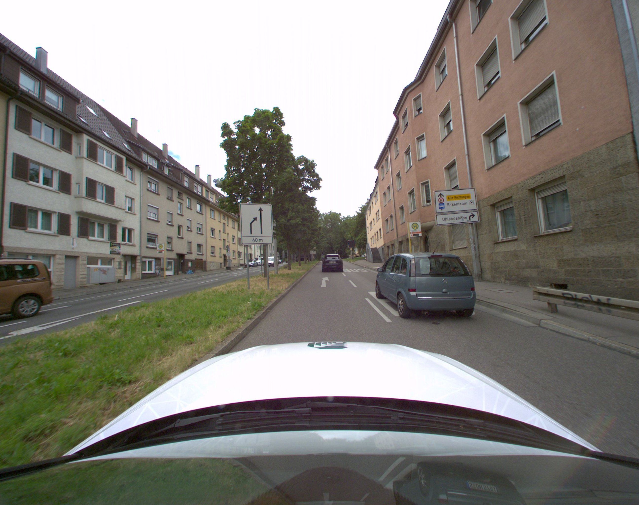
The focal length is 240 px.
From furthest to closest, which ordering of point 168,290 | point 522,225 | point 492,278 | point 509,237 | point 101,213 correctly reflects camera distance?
point 101,213 > point 168,290 > point 492,278 > point 509,237 > point 522,225

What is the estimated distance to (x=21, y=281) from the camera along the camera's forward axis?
23.5ft

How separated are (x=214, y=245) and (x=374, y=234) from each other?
86.6ft

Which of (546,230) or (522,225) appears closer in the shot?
(546,230)

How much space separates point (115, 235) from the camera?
20682 millimetres

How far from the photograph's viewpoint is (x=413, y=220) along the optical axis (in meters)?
16.8

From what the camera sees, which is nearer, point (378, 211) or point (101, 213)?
point (101, 213)

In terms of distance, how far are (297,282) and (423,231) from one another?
9.57 meters

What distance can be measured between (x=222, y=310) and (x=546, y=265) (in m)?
9.49

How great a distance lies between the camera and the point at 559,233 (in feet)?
22.9

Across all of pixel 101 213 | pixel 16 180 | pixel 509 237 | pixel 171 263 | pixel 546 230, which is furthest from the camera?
pixel 171 263

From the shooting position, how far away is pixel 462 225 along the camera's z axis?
1230 centimetres

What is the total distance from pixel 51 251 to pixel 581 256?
1043 inches

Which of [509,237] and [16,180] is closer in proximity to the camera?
[509,237]

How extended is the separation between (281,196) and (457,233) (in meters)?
9.66

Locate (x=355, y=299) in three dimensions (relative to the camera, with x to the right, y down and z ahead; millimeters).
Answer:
(1058, 1605, 8013)

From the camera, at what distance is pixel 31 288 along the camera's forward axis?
7.36m

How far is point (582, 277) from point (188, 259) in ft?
115

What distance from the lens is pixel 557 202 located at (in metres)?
7.55

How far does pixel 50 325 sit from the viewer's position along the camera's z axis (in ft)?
19.0

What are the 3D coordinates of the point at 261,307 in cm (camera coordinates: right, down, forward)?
(-164, 145, 629)

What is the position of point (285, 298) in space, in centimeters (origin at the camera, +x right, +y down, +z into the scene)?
(-135, 164, 830)

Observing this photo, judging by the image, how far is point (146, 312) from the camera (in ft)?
18.2
